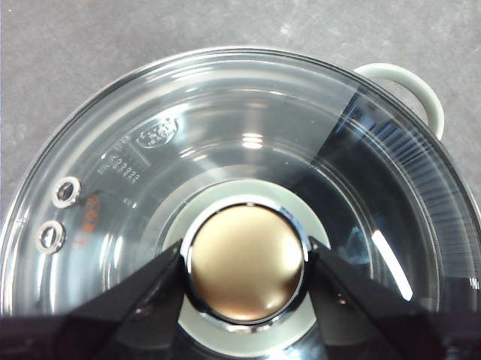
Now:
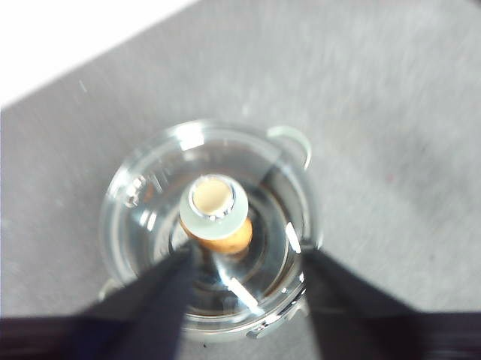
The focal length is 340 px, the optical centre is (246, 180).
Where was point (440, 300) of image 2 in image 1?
out of view
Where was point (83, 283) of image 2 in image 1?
hidden
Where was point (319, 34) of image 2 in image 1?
out of view
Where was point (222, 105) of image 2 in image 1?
[247, 19]
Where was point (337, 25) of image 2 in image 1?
out of view
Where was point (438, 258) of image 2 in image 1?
out of view
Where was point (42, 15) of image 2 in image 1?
out of view
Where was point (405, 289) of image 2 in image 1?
out of view
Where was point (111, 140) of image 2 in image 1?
[67, 81]
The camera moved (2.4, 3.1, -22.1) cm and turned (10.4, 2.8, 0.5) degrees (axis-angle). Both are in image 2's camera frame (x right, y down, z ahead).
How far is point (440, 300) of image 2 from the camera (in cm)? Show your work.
Same point in image 1: out of view, so can't triangulate
Estimated depth ≈ 49.1 cm
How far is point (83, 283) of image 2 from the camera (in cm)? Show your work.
Same point in image 1: hidden, so can't triangulate
Estimated depth ≈ 48.7 cm
